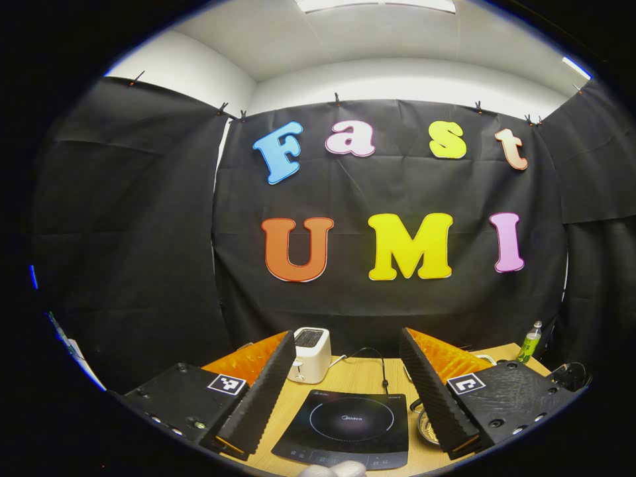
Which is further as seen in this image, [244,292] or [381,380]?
[244,292]

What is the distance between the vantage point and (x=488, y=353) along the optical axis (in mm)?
484

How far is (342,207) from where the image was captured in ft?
2.751

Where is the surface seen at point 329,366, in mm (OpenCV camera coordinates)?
(21, 513, 627)

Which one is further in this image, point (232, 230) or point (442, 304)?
point (232, 230)

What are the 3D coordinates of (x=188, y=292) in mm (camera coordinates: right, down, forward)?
(-550, 245, 737)

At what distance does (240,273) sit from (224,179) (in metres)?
0.508

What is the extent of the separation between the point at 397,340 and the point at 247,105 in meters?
2.223

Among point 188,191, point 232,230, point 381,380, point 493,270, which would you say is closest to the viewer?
point 381,380

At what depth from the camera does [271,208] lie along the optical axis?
2.920 feet

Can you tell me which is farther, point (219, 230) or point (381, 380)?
point (219, 230)

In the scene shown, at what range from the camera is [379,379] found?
0.524 m

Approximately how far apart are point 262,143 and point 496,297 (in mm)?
1358

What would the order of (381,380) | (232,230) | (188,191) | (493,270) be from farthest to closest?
(232,230)
(188,191)
(493,270)
(381,380)

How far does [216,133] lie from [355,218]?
86.5cm

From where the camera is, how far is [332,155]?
2.840ft

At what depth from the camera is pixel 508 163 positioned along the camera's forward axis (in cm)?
64.0

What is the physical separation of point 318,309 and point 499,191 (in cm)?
99.5

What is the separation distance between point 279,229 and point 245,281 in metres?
0.300

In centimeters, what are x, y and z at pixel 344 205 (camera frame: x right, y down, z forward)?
(10.3, -15.0, 83.7)

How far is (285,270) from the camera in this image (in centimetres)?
85.7

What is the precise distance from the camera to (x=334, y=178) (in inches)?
33.66

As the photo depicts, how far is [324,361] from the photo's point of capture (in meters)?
0.578
